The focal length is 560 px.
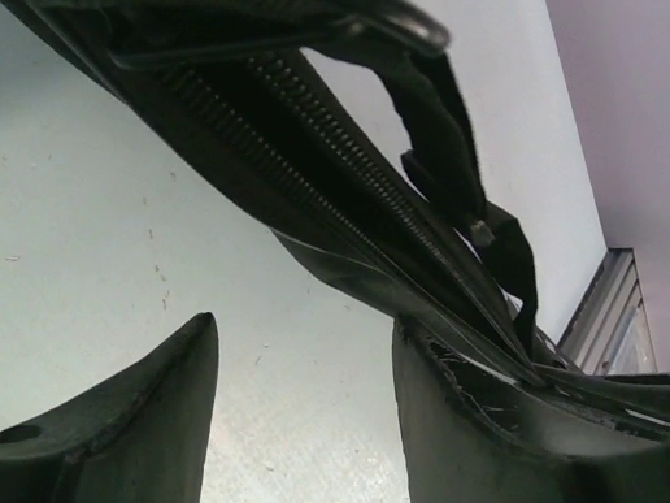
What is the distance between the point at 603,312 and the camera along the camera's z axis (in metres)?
0.628

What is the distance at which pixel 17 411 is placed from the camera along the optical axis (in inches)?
7.85

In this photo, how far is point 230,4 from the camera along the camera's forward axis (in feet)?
0.272

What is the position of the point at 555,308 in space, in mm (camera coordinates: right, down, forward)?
(212, 55, 547)

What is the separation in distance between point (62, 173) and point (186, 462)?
0.150 m

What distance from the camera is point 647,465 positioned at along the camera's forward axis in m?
0.042

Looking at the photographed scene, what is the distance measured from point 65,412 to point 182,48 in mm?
60

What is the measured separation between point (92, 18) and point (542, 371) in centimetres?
20.1

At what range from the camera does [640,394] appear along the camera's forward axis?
0.706 ft

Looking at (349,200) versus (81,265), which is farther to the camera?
(81,265)

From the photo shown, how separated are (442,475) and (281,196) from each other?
0.203 feet

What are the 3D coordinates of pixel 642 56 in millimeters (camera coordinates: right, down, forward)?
(306, -195, 571)

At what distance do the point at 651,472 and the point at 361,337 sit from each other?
30.0 cm

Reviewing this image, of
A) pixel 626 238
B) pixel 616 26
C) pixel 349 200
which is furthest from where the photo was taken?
pixel 626 238

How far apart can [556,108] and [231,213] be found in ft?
1.337

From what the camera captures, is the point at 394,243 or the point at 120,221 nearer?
the point at 394,243

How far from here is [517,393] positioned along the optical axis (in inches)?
3.73

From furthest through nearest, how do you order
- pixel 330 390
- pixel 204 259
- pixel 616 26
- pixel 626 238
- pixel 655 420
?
pixel 626 238 > pixel 616 26 > pixel 330 390 > pixel 204 259 > pixel 655 420

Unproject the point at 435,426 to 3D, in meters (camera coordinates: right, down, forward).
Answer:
(0.017, 0.030, 0.097)

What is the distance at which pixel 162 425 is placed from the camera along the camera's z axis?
0.090m

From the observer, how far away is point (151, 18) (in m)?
0.087

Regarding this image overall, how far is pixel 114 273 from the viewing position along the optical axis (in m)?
0.228

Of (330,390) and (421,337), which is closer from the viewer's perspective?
(421,337)
